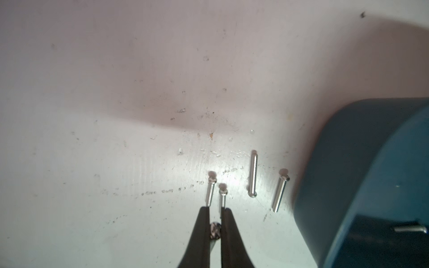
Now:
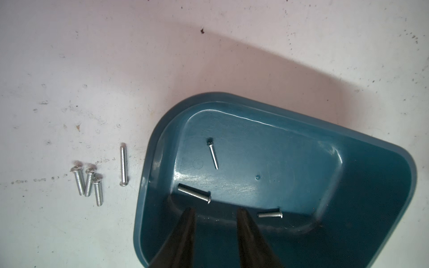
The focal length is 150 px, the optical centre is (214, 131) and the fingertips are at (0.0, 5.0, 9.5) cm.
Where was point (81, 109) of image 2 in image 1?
[217, 116]
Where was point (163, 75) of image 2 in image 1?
[308, 72]
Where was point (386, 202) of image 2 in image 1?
out of view
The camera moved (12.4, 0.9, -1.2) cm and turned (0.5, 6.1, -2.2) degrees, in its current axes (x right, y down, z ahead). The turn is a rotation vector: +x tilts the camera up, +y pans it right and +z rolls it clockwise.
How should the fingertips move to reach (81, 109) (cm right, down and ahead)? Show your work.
Match in image 1: (217, 116)
Lens distortion: small
Without the rotation = (217, 116) rotated by (-0.5, -6.1, 2.2) degrees = (202, 117)
Disparity in x = 202 - 81 = 121 px
Pixels from centre = 202 - 214 = -12 px
Depth = (focal length · move right - pixels from centre · move ahead) / disparity = (150 · 12.4 - (-12) · (-1.2)) / 121 = (1860 - 14.4) / 121 = 1845.6 / 121 = 15.3 cm
Right of the camera = (x - centre x) · depth / focal length = (81 - 214) · 15.3 / 150 = -13.6 cm
Down from the camera = (y - centre y) · depth / focal length = (109 - 131) · 15.3 / 150 = -2.2 cm
Offset = (right, down, depth) - fingertips = (-13.6, -2.2, 15.3) - (0.0, 5.0, 9.5) = (-13.6, -7.2, 5.8) cm
Is that point where the fingertips would close? no
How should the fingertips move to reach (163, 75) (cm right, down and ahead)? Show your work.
Match in image 1: (308, 72)
Lens distortion: small
Without the rotation = (308, 72) rotated by (-0.5, -6.1, 2.2) degrees = (289, 80)
Disparity in x = 289 - 163 = 126 px
Pixels from centre = 289 - 214 = 75 px
Depth = (focal length · move right - pixels from centre · move ahead) / disparity = (150 · 12.4 - 75 · (-1.2)) / 126 = (1860 - (-90)) / 126 = 1950 / 126 = 15.5 cm
Right of the camera ≈ -5.3 cm
Down from the camera ≈ -5.5 cm
Offset = (right, down, depth) - fingertips = (-5.3, -5.5, 15.5) - (0.0, 5.0, 9.5) = (-5.3, -10.5, 6.0) cm
Is that point where the fingertips would close? no
